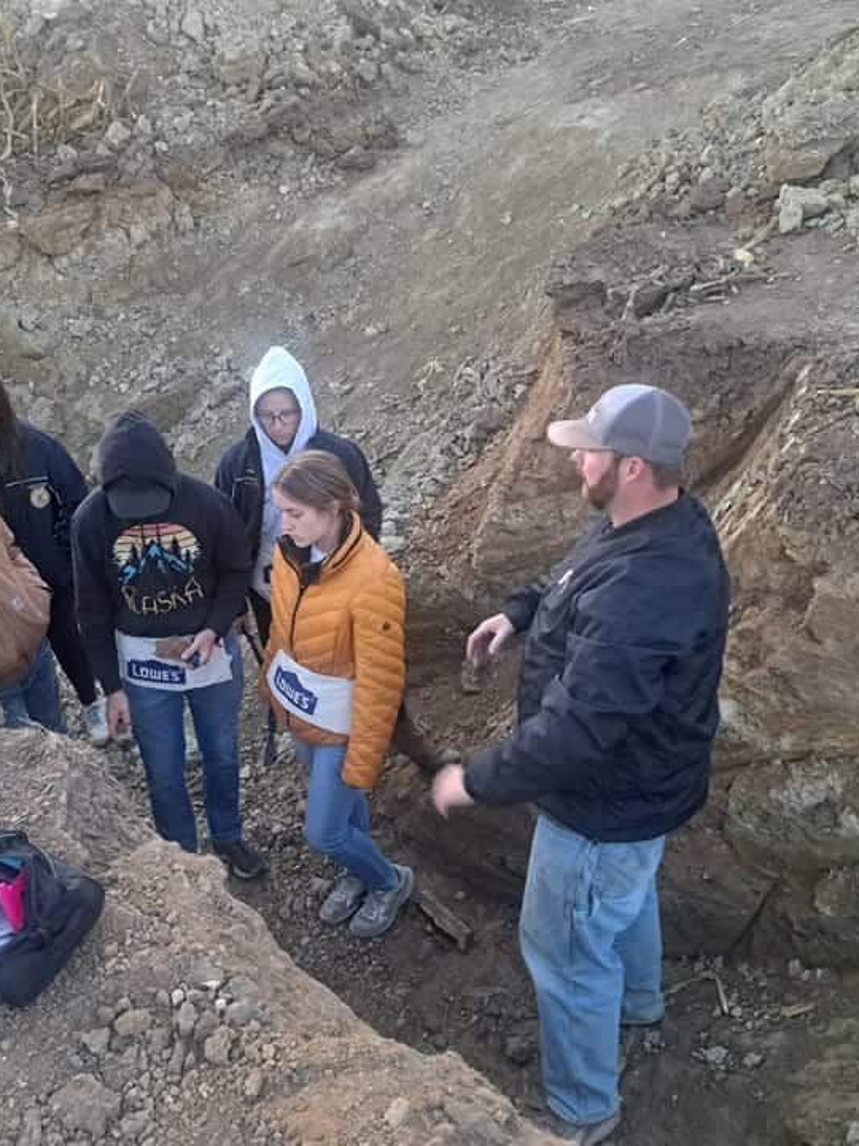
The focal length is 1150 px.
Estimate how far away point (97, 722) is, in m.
6.16
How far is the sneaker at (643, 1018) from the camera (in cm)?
420.7
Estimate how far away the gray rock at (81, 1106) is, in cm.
250.6
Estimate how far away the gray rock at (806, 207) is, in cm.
520.3
